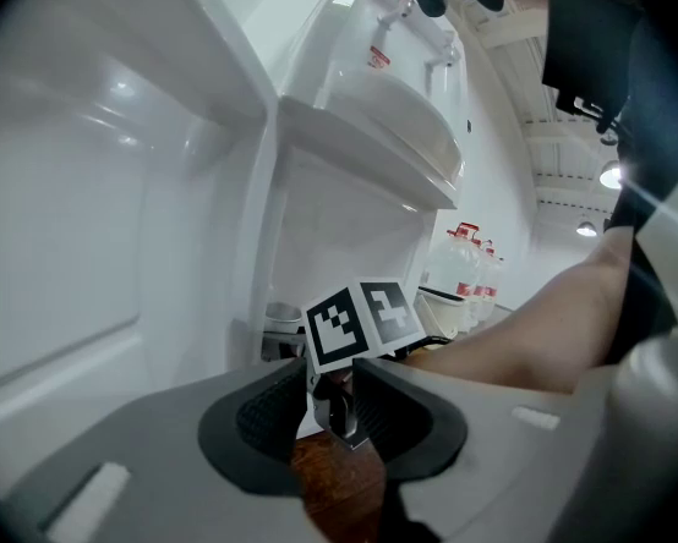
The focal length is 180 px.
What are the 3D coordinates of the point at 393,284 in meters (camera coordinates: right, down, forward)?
(0.050, 0.012, 0.165)

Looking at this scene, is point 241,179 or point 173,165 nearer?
point 173,165

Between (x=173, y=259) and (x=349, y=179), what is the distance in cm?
19.1

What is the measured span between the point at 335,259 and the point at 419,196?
216 mm

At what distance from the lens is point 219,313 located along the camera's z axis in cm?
13.1

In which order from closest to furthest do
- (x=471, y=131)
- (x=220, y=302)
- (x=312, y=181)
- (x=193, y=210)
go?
(x=193, y=210) → (x=220, y=302) → (x=312, y=181) → (x=471, y=131)

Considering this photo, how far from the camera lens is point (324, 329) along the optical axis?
0.485ft

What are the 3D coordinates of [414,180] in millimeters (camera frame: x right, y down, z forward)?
(100, -119, 220)

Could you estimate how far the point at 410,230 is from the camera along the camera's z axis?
1.005 ft

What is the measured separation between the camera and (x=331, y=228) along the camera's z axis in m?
0.39

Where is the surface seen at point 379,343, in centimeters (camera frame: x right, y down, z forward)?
(2.9, 4.9, 12.1)

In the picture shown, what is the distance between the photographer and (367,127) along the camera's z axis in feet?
0.48

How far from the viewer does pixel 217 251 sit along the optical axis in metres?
0.12

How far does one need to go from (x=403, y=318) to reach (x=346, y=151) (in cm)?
17.4

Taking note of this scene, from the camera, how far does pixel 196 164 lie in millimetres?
91

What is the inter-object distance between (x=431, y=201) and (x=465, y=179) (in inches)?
48.02

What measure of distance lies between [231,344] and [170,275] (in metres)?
0.08

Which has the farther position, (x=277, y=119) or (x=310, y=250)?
(x=310, y=250)

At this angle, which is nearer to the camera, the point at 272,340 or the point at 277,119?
the point at 277,119

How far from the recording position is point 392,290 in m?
0.16

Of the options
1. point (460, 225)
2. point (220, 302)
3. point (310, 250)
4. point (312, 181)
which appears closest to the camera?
point (220, 302)

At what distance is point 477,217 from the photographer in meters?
1.29

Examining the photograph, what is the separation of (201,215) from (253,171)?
48mm
